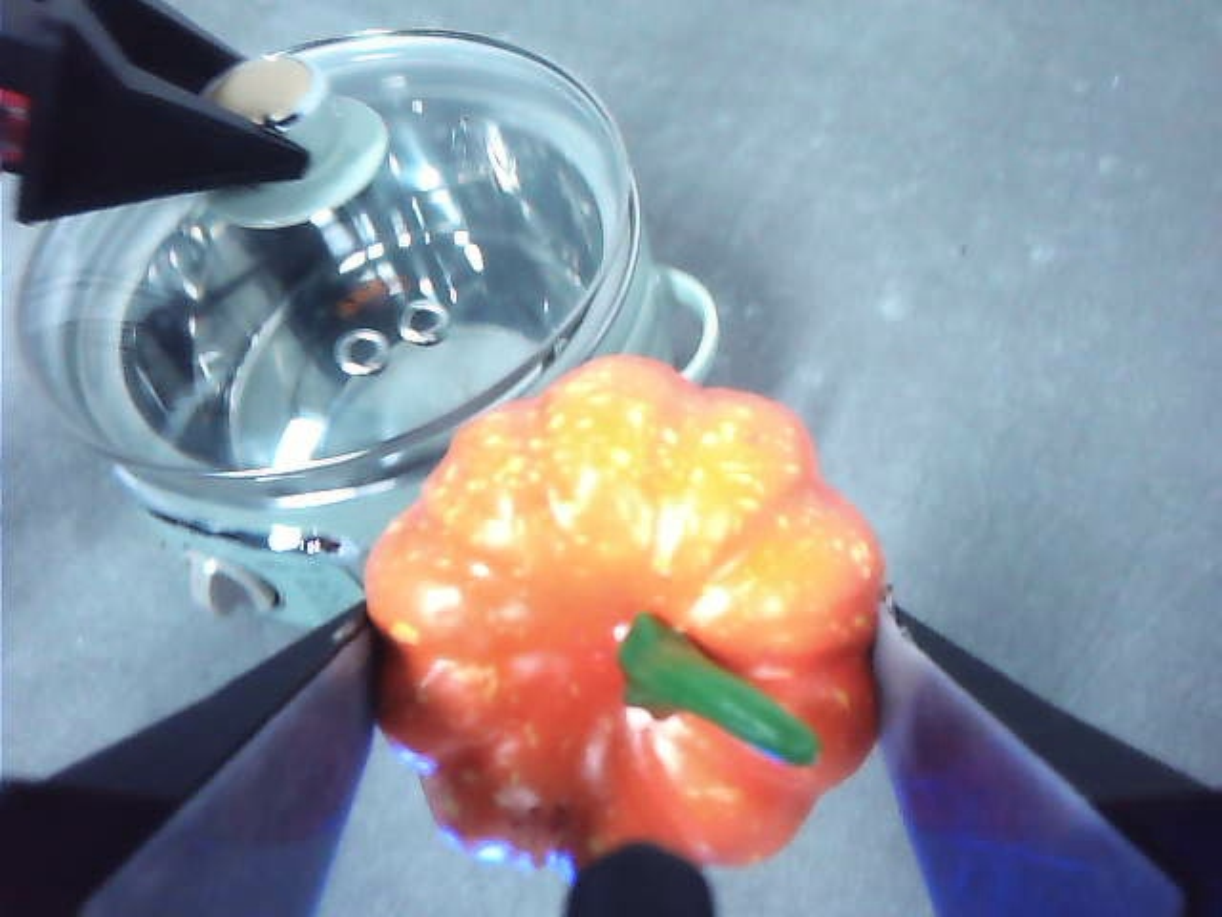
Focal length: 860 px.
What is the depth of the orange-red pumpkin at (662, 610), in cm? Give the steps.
Real size: about 6.5 cm
Opposite edges: (369, 613), (877, 608)
Size in the image = sqrt((877 - 369)^2 + (613 - 608)^2) = 508 px
Depth = focal length * real size / size in the image = 860 * 6.5 / 508 = 11.0 cm
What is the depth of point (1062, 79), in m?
0.55
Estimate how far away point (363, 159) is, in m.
0.32
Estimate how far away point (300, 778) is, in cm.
8.8
